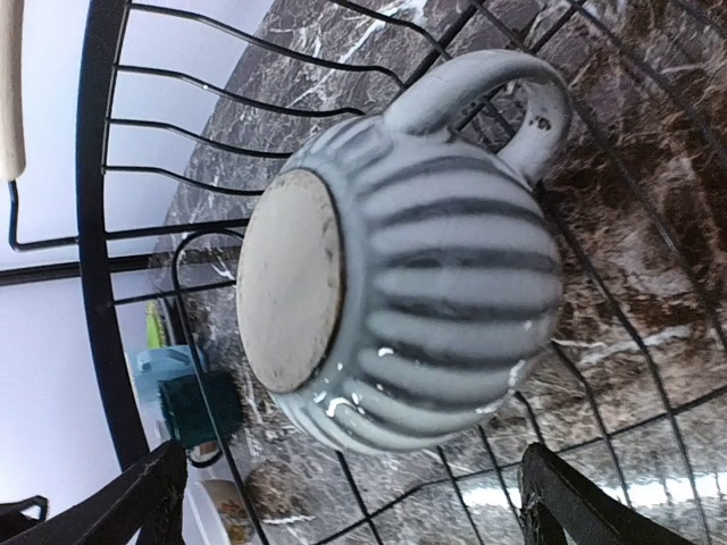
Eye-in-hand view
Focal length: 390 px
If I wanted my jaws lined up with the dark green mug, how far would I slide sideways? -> left: 18.3 cm
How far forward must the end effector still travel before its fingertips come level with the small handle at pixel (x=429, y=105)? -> 2.5 cm
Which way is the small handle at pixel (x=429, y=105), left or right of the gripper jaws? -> right
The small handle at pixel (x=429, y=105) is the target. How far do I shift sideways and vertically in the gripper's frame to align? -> right: 1.6 cm, then up: 8.6 cm
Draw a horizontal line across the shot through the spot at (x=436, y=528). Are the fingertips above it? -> yes
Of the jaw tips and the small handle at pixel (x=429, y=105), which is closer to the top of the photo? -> the small handle at pixel (x=429, y=105)
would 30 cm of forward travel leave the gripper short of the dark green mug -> no
